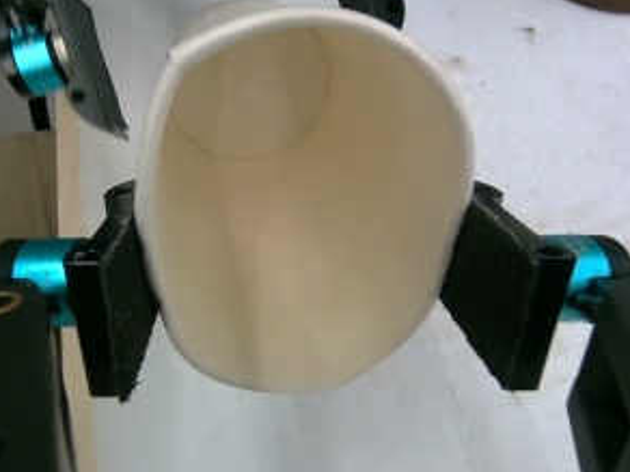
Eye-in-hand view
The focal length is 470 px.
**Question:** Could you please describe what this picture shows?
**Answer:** A robotic gripper with black pads and shiny blue parts holds an empty white cup, its open end facing the camera, in front of a pale, slightly marked surface.

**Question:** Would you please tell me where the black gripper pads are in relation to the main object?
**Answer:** The black gripper pads are on either side of the white cup, which is held between them.

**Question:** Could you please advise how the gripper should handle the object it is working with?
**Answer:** Squeeze it gently, as its thin walls could easily be crushed or bent out of shape.

**Question:** What's the depth of the cup near (290, 244) in this frame? I need it in cm. A rough figure will do. Say it as you would aloud.
**Answer:** Fourteen centimetres

**Question:** Depth estimate for the spot at (583, 195), please. I need it in cm. A rough figure will do. Say it as you would aloud.
**Answer:** Twenty-four centimetres

**Question:** Between the spot at (231, 244) and the spot at (521, 382), which is nearer the lens?
**Answer:** The spot at (521, 382)

